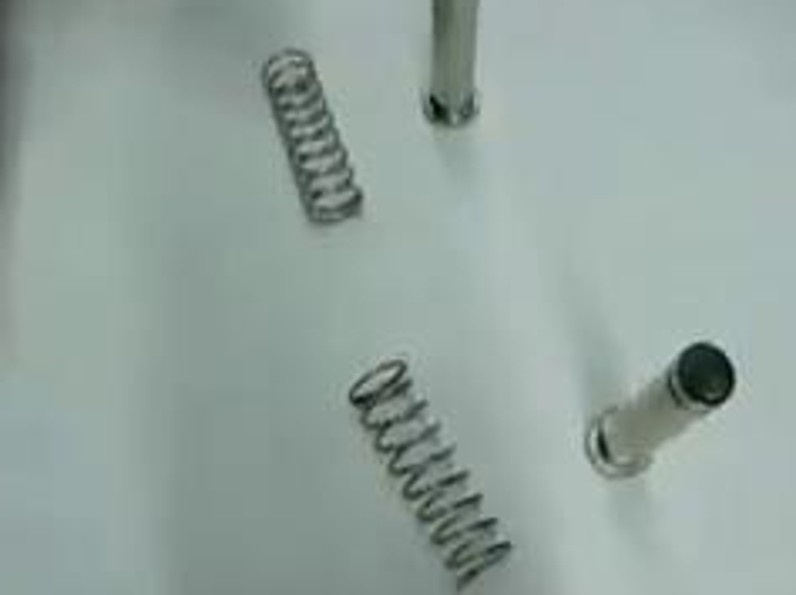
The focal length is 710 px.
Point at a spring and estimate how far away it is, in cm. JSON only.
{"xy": [411, 442], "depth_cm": 16.2}
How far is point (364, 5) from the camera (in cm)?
21.1
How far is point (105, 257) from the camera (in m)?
0.19
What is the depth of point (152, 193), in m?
0.19
